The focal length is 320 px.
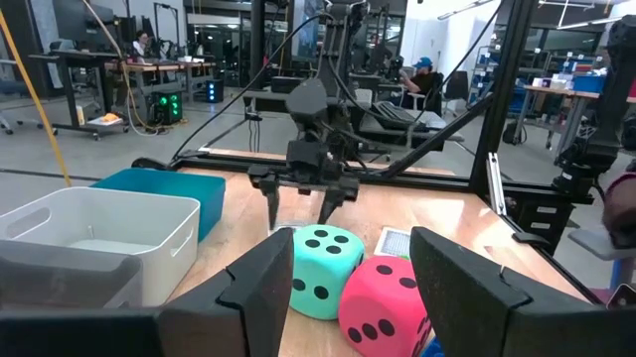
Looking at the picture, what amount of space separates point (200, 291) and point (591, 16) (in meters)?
5.578

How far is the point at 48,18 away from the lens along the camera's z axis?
3.440 meters

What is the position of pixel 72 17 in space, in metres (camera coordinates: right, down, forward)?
(-2.694, -1.785, 3.450)

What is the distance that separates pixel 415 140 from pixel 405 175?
328mm

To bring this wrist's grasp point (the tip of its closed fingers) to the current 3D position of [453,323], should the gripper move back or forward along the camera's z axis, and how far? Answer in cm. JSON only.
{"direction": "back", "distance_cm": 3.1}

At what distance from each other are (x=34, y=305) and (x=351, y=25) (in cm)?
60.6

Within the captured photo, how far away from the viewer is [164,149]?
352.6 centimetres

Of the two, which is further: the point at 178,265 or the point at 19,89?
the point at 19,89

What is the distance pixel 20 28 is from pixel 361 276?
4774mm

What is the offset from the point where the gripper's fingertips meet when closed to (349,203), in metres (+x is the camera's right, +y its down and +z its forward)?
(0.049, 0.026, 0.555)

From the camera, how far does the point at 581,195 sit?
0.734 m

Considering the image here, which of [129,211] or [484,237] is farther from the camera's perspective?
[484,237]

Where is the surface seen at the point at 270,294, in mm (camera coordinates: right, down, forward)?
(-12, 26, 75)

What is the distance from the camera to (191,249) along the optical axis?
413 mm

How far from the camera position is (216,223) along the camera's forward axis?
547 mm

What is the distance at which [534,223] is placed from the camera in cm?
77.5

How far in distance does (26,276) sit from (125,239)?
14.6 cm

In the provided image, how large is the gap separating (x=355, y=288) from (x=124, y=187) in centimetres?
45.4

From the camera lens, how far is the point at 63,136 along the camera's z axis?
11.973ft

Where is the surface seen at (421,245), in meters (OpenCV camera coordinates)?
(0.030, 0.019, 0.096)

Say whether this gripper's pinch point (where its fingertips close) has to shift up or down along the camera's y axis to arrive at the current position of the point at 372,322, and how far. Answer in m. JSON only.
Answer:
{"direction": "down", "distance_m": 0.114}

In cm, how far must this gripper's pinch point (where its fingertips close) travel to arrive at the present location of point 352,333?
25.2

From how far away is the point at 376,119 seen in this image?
1.238 m

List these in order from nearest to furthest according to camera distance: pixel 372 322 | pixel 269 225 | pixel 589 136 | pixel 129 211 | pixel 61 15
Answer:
pixel 372 322, pixel 129 211, pixel 269 225, pixel 589 136, pixel 61 15

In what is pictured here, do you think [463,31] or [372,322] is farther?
[463,31]

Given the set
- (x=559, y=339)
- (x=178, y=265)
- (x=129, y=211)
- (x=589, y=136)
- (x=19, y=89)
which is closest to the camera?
(x=559, y=339)

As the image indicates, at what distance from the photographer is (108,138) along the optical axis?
12.159 ft
